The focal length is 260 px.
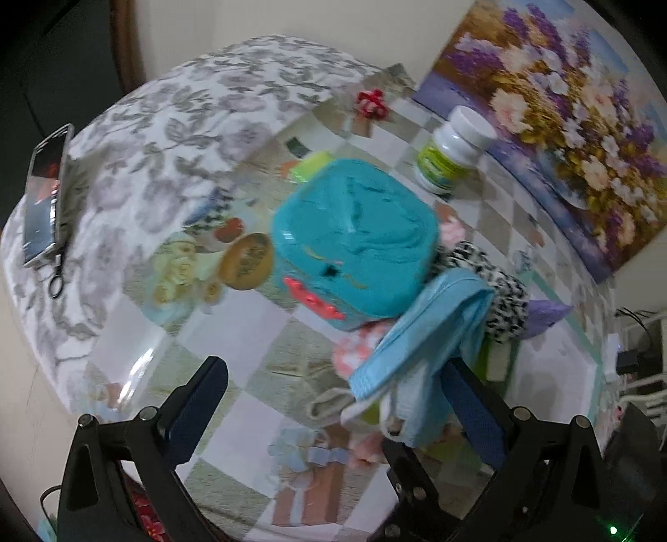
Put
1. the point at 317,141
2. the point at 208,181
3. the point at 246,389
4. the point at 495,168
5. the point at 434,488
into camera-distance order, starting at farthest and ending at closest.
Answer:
the point at 495,168 > the point at 317,141 > the point at 208,181 > the point at 246,389 > the point at 434,488

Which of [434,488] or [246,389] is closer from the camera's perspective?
[434,488]

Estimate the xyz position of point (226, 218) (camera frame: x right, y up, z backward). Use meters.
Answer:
(-0.089, 0.057, -0.197)

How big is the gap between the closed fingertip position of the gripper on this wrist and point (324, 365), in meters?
0.058

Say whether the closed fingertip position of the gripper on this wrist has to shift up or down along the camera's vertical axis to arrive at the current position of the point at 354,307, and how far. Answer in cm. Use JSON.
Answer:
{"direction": "up", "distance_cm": 2.5}

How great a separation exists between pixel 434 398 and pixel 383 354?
1.48 inches

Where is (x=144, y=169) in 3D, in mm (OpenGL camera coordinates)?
(-198, 123, -195)

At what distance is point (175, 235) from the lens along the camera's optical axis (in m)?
0.179

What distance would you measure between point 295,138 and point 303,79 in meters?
0.173

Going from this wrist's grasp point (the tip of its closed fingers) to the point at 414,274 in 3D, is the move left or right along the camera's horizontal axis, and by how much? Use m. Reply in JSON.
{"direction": "right", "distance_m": 0.041}

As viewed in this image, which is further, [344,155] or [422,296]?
[344,155]

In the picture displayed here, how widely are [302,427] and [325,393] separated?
31 mm

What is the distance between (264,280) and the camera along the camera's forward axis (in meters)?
0.191

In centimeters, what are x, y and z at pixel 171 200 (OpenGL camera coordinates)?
(-14.9, 8.0, -19.2)

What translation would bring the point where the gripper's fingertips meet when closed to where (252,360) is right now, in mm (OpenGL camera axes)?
(-57, -18, -41)

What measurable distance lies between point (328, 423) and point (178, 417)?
131 mm

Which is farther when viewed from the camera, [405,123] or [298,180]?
[405,123]

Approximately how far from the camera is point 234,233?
0.642 feet

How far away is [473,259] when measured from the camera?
0.147 m

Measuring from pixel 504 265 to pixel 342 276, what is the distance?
10.16 inches

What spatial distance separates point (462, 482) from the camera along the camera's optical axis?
17.0cm

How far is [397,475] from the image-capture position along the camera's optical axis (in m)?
0.104

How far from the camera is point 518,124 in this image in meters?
0.281

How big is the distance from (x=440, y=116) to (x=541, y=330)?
1.245 ft

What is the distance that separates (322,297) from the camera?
0.449 ft

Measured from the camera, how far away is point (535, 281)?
0.246m

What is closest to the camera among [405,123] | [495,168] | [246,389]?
[246,389]
